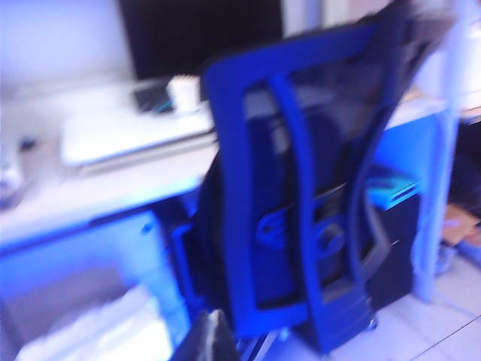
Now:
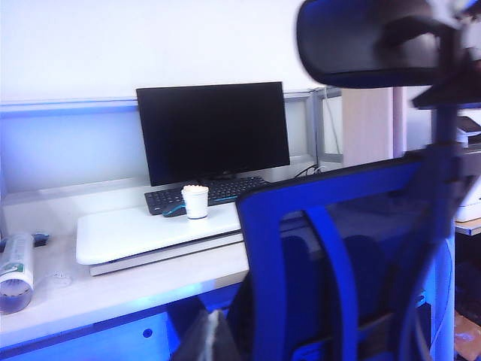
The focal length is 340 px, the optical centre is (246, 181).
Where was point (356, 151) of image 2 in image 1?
hidden
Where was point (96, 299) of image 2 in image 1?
[89, 196]
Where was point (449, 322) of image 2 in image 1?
[437, 210]
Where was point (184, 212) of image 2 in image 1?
[174, 108]
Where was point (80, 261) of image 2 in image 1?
[67, 162]
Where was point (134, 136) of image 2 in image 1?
[111, 26]
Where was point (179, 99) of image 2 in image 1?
out of view
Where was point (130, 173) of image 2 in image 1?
[113, 70]
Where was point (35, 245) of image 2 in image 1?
[22, 149]
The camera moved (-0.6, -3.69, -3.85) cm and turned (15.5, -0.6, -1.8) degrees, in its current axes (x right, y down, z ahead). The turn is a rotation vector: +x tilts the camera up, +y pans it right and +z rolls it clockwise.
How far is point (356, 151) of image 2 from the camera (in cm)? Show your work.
In image 1: hidden, so can't triangulate
Estimated depth ≈ 115.1 cm
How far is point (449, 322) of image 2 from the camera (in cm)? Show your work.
In image 1: (437, 210)
Lens distortion: small
With the camera's turn undone = (437, 210) rotated by (-15.5, 0.6, 1.8) degrees = (452, 314)
Parallax in y = 314 - 322 = -8 px, too small to triangulate
Estimated depth ≈ 104.5 cm
